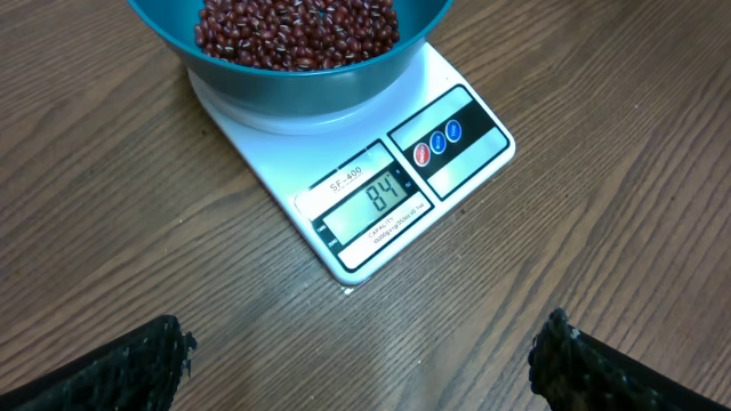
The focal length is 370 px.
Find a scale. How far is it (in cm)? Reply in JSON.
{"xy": [367, 169], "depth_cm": 22.9}
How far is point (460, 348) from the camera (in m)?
0.22
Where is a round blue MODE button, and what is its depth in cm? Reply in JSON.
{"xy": [452, 126], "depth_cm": 24.6}
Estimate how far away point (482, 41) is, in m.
0.30
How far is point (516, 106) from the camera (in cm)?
27.9
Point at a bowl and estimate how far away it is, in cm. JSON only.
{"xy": [278, 93], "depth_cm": 16.9}
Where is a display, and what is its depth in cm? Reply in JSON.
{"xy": [377, 198], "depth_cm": 22.6}
